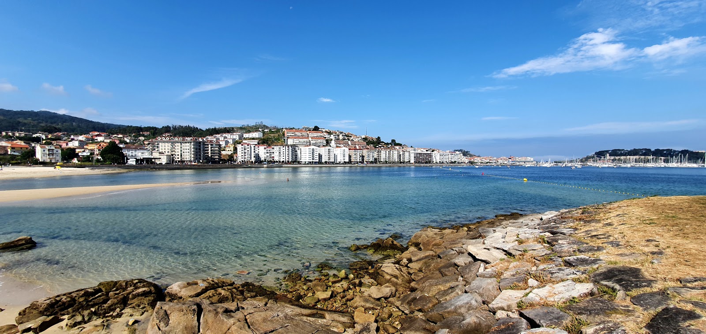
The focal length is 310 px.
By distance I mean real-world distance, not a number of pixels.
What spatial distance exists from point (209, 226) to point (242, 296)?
9868mm

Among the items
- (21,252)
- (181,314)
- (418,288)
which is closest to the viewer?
(181,314)

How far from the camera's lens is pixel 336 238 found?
44.7 feet

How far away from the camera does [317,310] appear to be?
255 inches

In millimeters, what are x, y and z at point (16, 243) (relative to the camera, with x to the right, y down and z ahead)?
(-12792, 2924, 11938)

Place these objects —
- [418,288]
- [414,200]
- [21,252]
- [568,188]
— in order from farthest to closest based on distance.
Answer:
[568,188] → [414,200] → [21,252] → [418,288]

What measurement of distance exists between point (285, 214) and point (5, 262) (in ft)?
39.0

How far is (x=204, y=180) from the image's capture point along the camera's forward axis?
4888cm

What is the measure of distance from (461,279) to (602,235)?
3.91 metres

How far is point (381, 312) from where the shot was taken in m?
6.37

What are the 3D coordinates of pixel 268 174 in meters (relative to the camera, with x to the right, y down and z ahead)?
(-19.57, 1.69, 73.19)

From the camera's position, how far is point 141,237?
1364cm

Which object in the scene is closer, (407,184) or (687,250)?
(687,250)

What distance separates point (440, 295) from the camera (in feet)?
21.8

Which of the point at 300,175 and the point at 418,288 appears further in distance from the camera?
the point at 300,175

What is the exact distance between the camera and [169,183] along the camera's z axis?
42969 millimetres

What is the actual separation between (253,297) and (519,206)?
22205mm

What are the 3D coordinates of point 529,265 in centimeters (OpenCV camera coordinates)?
(368, 206, 656)

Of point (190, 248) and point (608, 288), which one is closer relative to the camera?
point (608, 288)

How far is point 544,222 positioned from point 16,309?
16.0 metres

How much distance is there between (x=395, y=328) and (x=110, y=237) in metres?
13.7

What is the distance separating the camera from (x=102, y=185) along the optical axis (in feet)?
128

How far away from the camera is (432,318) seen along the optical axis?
5664 millimetres
